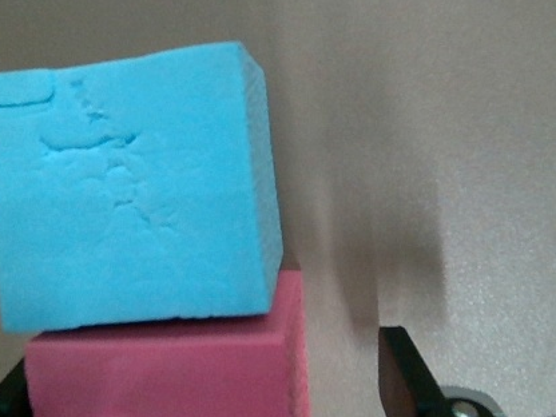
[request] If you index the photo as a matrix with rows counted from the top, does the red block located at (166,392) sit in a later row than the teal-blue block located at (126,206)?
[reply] Yes.
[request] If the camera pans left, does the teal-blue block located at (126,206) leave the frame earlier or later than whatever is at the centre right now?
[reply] Later.
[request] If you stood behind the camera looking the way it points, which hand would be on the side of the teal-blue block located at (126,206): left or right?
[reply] Left.
